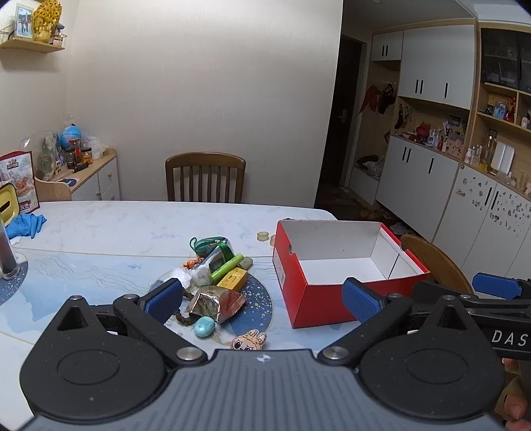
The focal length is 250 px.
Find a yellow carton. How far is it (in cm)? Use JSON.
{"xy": [232, 277], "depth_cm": 44.2}
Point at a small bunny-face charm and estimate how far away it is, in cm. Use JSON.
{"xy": [249, 340], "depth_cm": 33.6}
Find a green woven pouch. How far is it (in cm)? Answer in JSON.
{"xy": [208, 244], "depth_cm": 47.5}
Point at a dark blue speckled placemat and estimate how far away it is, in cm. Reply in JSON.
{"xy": [262, 298], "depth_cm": 44.3}
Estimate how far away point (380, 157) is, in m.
2.208
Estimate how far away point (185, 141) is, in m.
1.265
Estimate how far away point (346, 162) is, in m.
2.688
